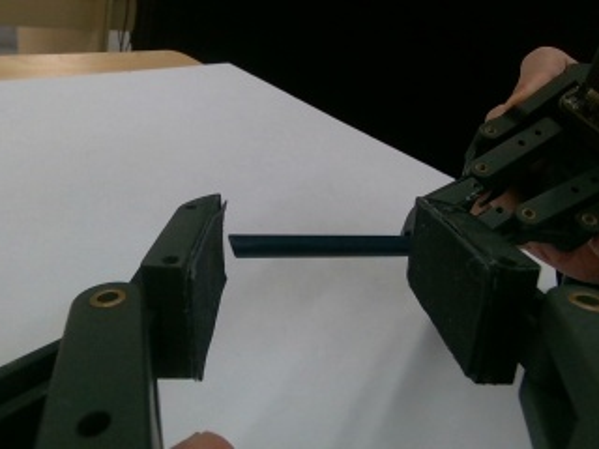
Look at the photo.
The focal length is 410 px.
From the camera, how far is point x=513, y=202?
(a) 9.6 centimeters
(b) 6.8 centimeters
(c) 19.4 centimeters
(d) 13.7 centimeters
(c) 19.4 centimeters
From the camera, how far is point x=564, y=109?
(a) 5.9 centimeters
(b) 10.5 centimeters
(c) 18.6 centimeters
(c) 18.6 centimeters
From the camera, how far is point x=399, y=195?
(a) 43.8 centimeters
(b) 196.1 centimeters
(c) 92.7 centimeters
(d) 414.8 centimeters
(a) 43.8 centimeters
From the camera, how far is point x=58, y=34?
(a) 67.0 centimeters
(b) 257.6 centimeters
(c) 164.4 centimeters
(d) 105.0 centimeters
(c) 164.4 centimeters
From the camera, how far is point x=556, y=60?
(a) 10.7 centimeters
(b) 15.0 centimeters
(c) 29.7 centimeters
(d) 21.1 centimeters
(d) 21.1 centimeters
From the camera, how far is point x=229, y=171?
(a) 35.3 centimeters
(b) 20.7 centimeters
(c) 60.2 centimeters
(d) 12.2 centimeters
(a) 35.3 centimeters
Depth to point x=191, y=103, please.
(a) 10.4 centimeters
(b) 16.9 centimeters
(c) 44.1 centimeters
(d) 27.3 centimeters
(c) 44.1 centimeters
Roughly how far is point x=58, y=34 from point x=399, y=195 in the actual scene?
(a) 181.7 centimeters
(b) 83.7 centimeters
(a) 181.7 centimeters
